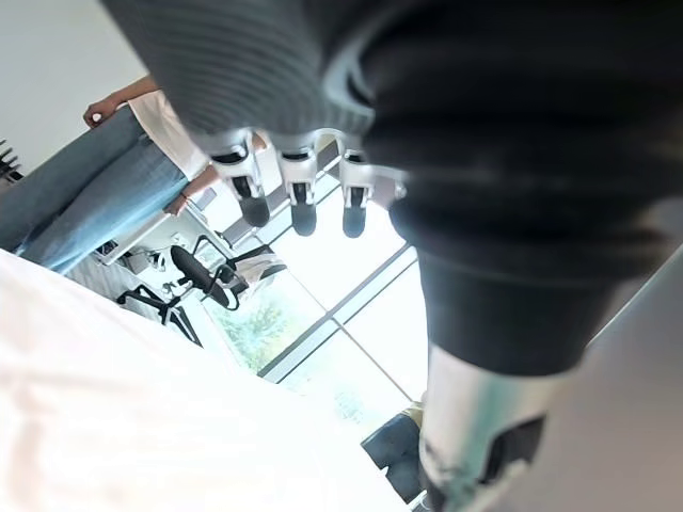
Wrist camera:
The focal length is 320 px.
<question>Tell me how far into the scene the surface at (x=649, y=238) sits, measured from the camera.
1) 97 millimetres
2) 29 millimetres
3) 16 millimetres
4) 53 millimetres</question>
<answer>4) 53 millimetres</answer>
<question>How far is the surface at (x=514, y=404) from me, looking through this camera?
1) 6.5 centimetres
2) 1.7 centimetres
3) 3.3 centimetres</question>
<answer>1) 6.5 centimetres</answer>
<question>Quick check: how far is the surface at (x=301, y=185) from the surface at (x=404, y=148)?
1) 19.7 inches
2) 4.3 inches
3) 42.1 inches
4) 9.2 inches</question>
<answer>2) 4.3 inches</answer>
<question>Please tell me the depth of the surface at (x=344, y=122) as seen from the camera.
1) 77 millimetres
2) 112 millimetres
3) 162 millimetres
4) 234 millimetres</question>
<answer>1) 77 millimetres</answer>
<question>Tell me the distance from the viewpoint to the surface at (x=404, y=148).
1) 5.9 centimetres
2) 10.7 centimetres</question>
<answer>1) 5.9 centimetres</answer>
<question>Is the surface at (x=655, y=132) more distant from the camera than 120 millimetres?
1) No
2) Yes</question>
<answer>1) No</answer>
